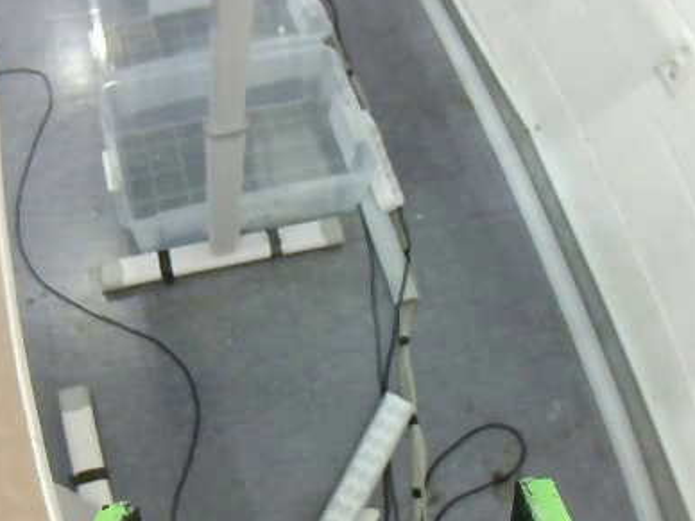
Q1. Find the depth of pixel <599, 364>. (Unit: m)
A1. 1.353 metres

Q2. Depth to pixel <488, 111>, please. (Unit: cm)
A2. 160.7 centimetres

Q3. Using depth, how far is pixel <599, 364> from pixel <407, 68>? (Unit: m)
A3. 0.878 metres

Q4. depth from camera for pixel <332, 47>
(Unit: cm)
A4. 140.3 centimetres

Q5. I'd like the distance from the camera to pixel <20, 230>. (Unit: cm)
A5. 128.2 centimetres

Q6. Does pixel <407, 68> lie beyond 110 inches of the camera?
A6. no

